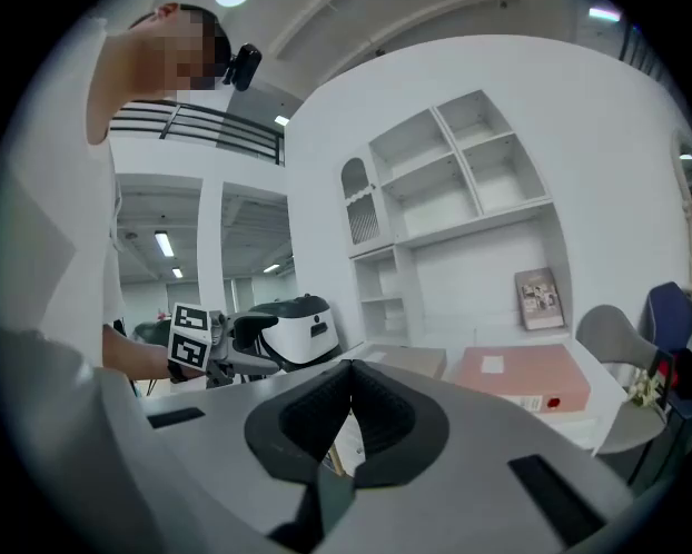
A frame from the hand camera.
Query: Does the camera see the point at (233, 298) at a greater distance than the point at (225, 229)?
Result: Yes
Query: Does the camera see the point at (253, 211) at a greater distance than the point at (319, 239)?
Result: Yes
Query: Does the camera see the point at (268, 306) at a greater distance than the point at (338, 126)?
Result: No
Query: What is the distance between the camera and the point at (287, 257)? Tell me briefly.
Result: About 17.1 ft.
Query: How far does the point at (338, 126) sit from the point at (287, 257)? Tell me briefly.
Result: About 14.4 ft, straight-line.
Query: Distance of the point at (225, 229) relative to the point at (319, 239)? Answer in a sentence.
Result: It's about 7.2 ft.
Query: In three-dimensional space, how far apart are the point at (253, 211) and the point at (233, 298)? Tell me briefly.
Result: ~14.4 ft
